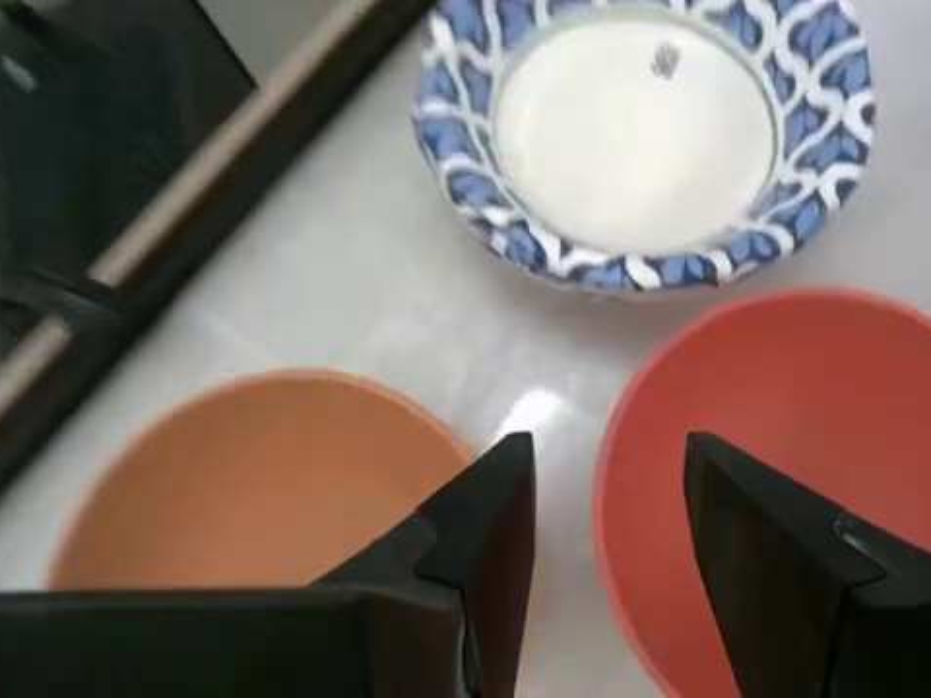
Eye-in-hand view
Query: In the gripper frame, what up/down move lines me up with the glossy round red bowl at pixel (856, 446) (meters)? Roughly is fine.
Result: Go 0.06 meters down.
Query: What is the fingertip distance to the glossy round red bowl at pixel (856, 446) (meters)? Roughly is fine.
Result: It's 0.18 meters.
